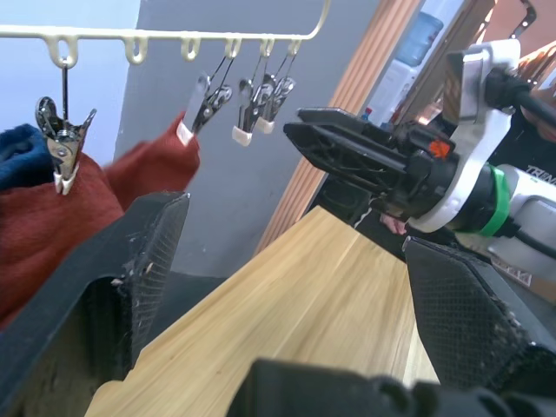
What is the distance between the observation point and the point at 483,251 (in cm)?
22.3

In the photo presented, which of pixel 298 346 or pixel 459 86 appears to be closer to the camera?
pixel 459 86

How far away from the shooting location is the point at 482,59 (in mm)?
165

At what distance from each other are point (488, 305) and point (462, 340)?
0.011m

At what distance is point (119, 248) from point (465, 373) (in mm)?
74

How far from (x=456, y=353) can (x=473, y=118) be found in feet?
0.485

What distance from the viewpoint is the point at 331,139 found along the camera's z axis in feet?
0.602

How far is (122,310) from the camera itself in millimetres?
61

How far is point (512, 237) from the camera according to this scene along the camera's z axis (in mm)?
210

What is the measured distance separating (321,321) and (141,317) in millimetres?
369

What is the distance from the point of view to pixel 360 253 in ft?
1.801

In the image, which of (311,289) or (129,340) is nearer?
(129,340)

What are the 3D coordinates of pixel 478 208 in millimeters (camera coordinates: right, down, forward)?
(118, -2, 200)

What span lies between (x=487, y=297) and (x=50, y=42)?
16.4 cm

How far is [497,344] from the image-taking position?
0.064 m

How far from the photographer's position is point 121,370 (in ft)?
0.218

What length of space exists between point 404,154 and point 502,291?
136 millimetres

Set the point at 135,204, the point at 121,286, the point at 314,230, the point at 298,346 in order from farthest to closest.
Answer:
the point at 314,230 → the point at 298,346 → the point at 135,204 → the point at 121,286

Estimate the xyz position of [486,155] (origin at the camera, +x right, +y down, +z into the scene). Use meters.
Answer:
(0.114, -0.031, 0.185)

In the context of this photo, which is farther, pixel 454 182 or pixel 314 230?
pixel 314 230

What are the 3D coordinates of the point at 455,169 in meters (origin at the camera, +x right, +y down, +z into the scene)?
(0.100, -0.023, 0.191)

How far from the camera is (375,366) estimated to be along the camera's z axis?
37.1cm

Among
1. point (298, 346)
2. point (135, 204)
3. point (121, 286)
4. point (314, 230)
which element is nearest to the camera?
point (121, 286)
